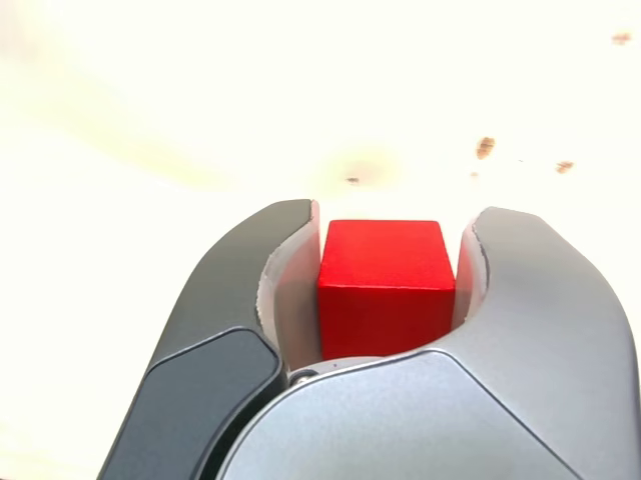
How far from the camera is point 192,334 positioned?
0.242 feet

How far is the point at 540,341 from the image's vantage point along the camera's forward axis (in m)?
0.062

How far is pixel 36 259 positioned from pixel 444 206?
249 millimetres

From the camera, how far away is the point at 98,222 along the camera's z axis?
0.227m

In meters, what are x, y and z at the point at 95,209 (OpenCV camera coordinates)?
(-0.127, -0.018, 0.223)

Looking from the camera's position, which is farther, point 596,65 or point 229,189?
point 229,189

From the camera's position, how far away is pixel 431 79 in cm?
17.3

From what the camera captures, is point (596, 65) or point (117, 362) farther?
point (117, 362)

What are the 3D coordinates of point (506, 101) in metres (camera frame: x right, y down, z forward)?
(0.085, -0.062, 0.174)

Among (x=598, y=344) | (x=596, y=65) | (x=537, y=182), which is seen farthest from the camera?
(x=537, y=182)

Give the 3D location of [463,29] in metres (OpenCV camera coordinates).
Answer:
(0.061, -0.089, 0.162)

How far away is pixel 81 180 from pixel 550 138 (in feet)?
0.792

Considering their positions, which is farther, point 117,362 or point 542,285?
point 117,362

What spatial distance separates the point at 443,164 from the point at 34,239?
24.3cm

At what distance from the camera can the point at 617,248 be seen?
0.202 metres

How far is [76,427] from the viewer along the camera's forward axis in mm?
333

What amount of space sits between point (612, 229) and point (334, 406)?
20.7cm

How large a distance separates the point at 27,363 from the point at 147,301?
0.134 meters

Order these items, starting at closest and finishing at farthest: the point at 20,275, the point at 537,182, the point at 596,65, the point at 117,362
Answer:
the point at 596,65
the point at 537,182
the point at 20,275
the point at 117,362

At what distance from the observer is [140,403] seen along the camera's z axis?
0.063 meters

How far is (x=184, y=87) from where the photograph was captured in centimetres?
18.5

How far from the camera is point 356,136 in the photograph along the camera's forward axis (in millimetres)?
188

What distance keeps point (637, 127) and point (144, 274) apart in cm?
26.9
